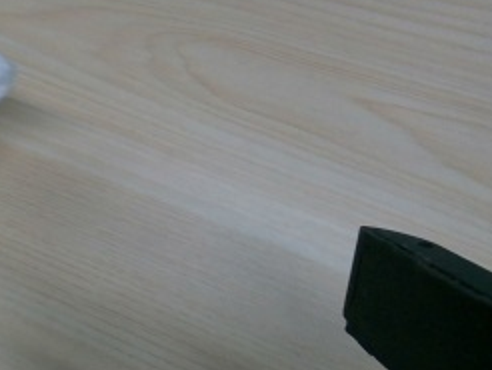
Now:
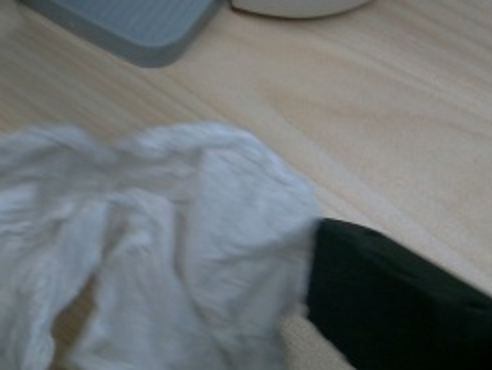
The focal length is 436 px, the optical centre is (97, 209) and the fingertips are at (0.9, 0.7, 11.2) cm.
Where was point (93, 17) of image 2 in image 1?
out of view
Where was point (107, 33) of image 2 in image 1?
out of view
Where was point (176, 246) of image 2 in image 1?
out of view
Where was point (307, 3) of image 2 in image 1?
out of view
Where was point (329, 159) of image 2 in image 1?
[16, 43]
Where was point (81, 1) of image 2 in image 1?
out of view
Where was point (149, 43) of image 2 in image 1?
out of view
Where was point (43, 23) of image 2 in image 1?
out of view
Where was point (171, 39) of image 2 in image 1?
out of view
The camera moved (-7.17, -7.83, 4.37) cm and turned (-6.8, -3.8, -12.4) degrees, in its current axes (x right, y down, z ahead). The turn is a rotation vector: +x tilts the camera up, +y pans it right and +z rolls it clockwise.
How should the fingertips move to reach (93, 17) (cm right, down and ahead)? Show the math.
Match in image 1: out of view, so can't triangulate
Estimated depth ≈ 13.3 cm
Right of the camera = (x - centre x) · depth / focal length = (93 - 97) · 13.3 / 436 = -0.1 cm
Down from the camera = (y - centre y) · depth / focal length = (17 - 209) · 13.3 / 436 = -5.9 cm
From the fingertips = (right, down, depth) - fingertips = (-0.1, -5.9, 13.3) - (0.9, 0.7, 11.2) = (-1.0, -6.6, 2.1) cm
Would closing now pinch that exact spot? no
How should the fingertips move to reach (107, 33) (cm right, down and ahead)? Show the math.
Match in image 1: out of view, so can't triangulate
Estimated depth ≈ 13.3 cm
Right of the camera = (x - centre x) · depth / focal length = (107 - 97) · 13.3 / 436 = 0.3 cm
Down from the camera = (y - centre y) · depth / focal length = (33 - 209) · 13.3 / 436 = -5.4 cm
From the fingertips = (right, down, depth) - fingertips = (0.3, -5.4, 13.3) - (0.9, 0.7, 11.2) = (-0.6, -6.1, 2.1) cm
Would closing now pinch that exact spot? no
